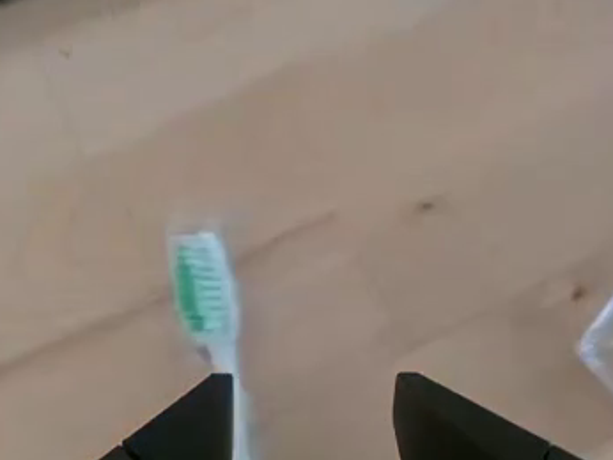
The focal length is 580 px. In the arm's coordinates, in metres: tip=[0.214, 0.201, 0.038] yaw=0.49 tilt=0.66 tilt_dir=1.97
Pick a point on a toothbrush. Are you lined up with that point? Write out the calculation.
Toothbrush: at (201, 262)
Spot straight below the gripper: (287, 413)
Error right in the image ≈ -0.022 m
Error up in the image ≈ 0.039 m
Image right, in the arm's axes = (cos(yaw), sin(yaw)) = (cos(0.49), sin(0.49)) = (0.882, 0.471)
Image up, in the arm's axes = (-sin(yaw), cos(yaw)) = (-0.471, 0.882)
Move = error right × image right + error up × image up = -0.022 × (0.882, 0.471) + 0.039 × (-0.471, 0.882) = (-0.038, 0.024) m
Target = tip + move = (0.214, 0.201) + (-0.038, 0.024) = (0.176, 0.225) m
Distance to move = √((-0.038)² + 0.024²) = 0.045 m
Lined up (within 0.02 m)? 0.045 ≥ 0.02, so no
